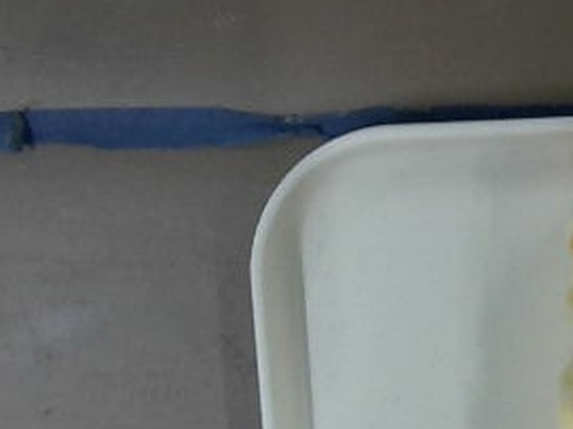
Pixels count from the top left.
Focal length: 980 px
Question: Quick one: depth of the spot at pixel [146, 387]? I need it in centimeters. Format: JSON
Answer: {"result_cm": 25.6}

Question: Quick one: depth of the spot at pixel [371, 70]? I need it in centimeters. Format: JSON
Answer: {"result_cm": 23.4}

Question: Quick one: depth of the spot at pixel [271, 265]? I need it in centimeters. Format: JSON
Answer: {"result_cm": 23.9}

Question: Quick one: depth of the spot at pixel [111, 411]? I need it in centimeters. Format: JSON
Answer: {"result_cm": 25.9}

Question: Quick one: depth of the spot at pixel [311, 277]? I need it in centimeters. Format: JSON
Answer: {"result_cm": 24.0}

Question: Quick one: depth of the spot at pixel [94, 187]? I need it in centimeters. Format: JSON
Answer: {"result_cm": 25.2}

